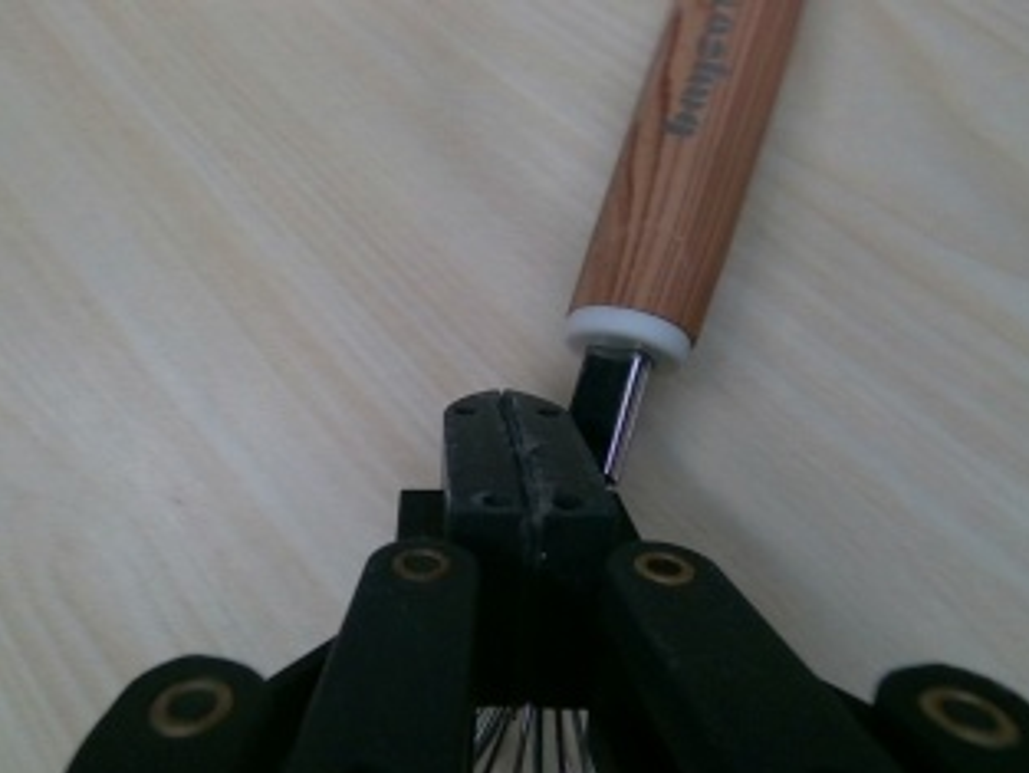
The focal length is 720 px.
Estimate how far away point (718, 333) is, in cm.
12.8
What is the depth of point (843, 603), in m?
0.115
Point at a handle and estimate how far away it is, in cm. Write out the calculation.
Position in the image: (659, 241)
Endpoints: (621, 150), (743, 190)
Apparent size = √((743 - 621)² + (190 - 150)²) = 128 px
True size ≈ 2.1 cm
Distance from the camera = focal length × true size / apparent size = 720 × 2.1 / 128 = 11.8 cm
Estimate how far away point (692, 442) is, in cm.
12.4
